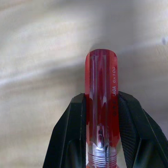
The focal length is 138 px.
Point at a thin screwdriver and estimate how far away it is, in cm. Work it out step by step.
Position in the image: (101, 105)
Edge pixels: (86, 108), (117, 108)
Apparent size = 117 - 86 = 31 px
Actual size: about 2.0 cm
Distance from the camera = focal length * actual size / apparent size = 138 * 2.0 / 31 = 8.9 cm
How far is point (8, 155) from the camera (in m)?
0.114
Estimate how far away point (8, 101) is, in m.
0.120
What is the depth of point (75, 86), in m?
0.113
